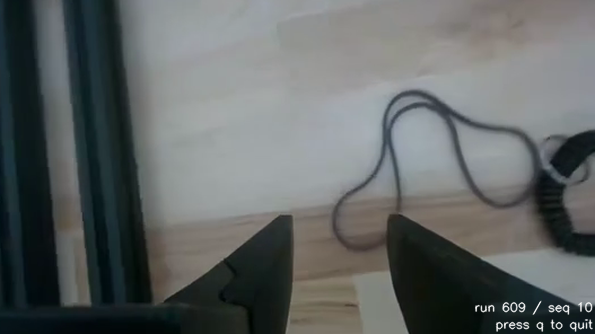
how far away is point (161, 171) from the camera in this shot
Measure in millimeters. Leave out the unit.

197

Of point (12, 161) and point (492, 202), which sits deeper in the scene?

point (12, 161)

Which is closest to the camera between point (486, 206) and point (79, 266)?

point (486, 206)

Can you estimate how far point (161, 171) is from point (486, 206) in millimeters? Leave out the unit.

163

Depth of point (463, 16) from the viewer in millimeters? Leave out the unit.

172

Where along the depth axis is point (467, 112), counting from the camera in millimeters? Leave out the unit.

169

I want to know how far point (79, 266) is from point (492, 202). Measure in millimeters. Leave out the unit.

207

